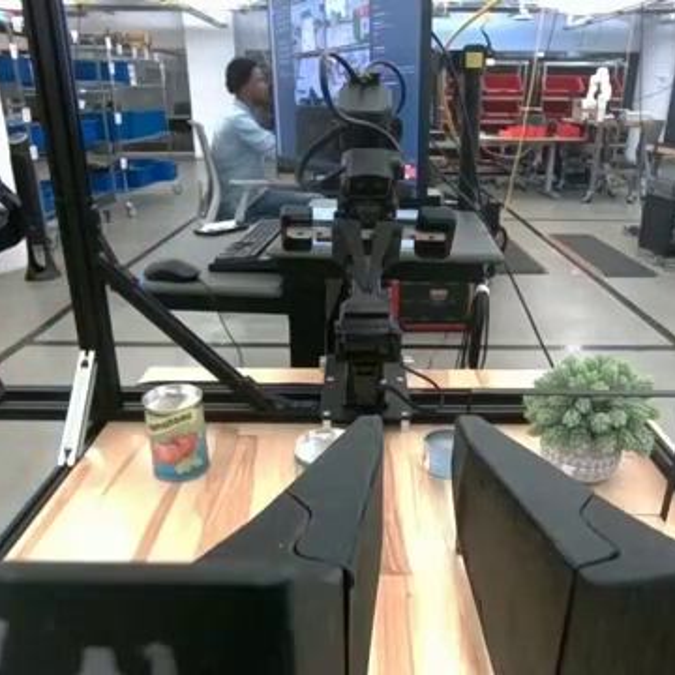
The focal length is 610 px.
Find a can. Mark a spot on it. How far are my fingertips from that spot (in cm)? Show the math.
Where the fingertips would meet: pixel (420, 445), depth ≈ 10.9 cm
Can: pixel (173, 402), depth ≈ 73.0 cm
Ahead = object depth − fingertip depth = 73.0 − 10.9 = 62.1 cm
Right of the fingertips ≈ -23.7 cm
Down from the fingertips ≈ 5.4 cm
Total distance = √(ahead² + right² + down²) = √(62.1² + (-23.7)² + 5.4²) = 66.7 cm
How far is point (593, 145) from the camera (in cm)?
485.9
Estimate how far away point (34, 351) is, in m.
3.088
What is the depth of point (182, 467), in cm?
72.8
